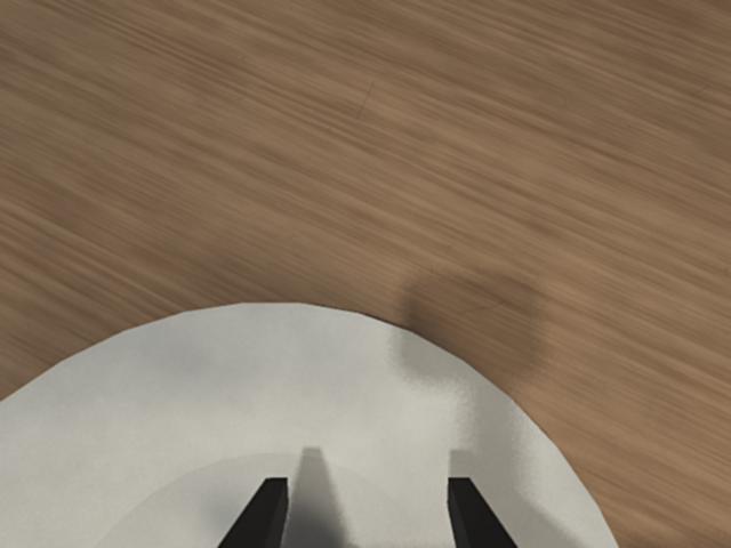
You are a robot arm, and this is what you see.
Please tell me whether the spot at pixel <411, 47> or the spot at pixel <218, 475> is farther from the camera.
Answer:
the spot at pixel <411, 47>
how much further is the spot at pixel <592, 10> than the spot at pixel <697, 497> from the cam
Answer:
107mm
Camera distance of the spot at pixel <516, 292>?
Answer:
199mm
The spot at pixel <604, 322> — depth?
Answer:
197mm
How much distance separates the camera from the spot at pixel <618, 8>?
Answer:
281mm
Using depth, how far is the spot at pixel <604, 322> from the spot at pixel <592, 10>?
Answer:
208mm
